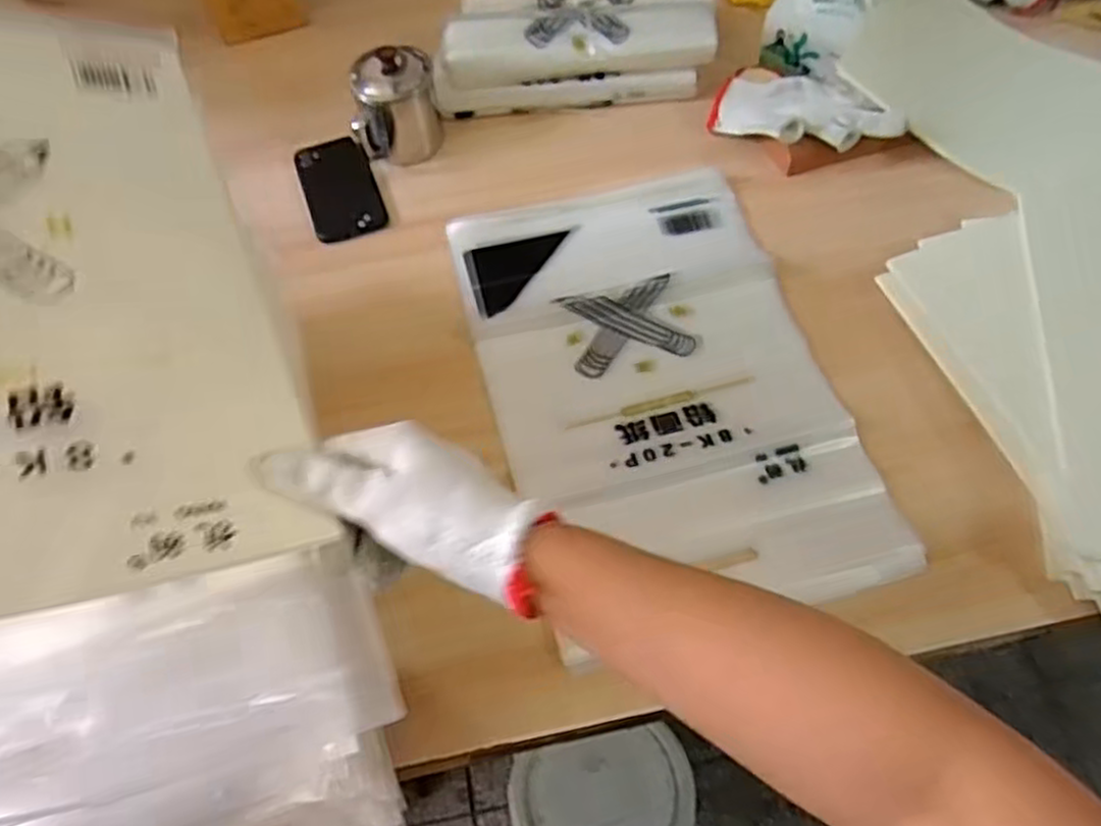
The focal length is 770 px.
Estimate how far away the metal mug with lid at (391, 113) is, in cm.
85.6
